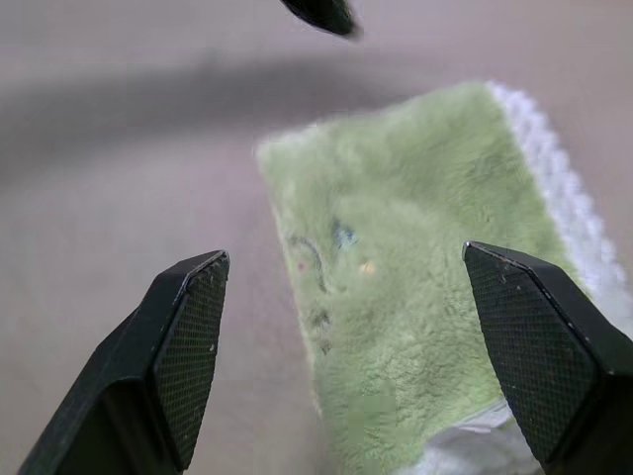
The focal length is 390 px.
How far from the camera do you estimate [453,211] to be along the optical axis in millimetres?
183

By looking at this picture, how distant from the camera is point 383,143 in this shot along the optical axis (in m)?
0.208

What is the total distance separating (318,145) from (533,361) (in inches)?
6.16

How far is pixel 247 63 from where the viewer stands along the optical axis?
248mm

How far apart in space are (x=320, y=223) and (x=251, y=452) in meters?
0.095

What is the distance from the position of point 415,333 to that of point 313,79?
0.168 metres

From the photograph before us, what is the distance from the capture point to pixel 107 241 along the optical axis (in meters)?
0.170

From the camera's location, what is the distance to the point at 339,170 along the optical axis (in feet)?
0.642

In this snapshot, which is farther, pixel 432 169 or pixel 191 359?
pixel 432 169

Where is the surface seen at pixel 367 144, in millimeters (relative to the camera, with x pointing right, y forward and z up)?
(29, 208, 49)

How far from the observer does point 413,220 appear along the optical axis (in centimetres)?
17.9

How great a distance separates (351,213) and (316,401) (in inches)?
3.29

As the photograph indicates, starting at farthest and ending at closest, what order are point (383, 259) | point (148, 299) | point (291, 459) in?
point (383, 259)
point (291, 459)
point (148, 299)

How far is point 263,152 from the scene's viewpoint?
20.2 cm

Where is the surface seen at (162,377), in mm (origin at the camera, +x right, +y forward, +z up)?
(-24, 61, -22)

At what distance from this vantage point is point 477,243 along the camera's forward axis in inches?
3.91

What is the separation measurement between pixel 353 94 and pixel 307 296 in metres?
0.136

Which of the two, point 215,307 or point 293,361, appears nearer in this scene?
point 215,307

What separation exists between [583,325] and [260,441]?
10.1 centimetres

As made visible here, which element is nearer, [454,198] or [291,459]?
[291,459]

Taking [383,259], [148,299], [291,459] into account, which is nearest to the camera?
[148,299]

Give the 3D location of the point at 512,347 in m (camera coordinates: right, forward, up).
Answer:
(0.041, 0.079, -0.023)

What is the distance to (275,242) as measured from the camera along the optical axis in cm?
17.0
